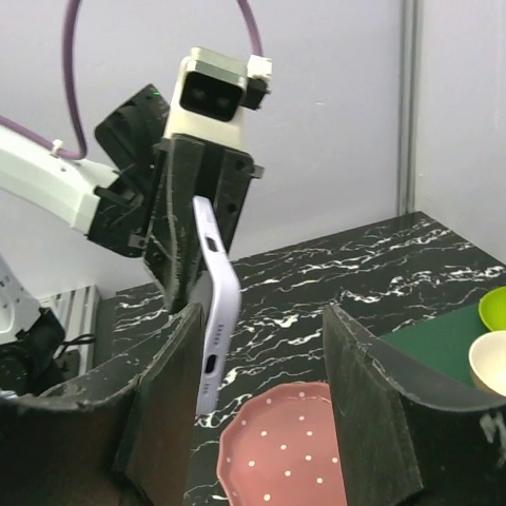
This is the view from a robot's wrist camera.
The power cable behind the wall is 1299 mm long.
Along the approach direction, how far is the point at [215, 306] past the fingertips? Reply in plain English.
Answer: Along the gripper's pointing direction, the point at [215, 306] lies ahead of the fingertips by 1.5 cm.
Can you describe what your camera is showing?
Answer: Another robot arm holds a thin pale lavender object over a black marble-patterned table, with a pink polka-dot plate, a green mat and green and cream dishes nearby.
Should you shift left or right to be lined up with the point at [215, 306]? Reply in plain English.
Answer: In this image, the point at [215, 306] sits on the gripper's left.
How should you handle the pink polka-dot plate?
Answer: Grip it gently by the rim and keep it level
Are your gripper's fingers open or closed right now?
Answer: Open
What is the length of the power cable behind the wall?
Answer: The power cable behind the wall is 1299 mm long.
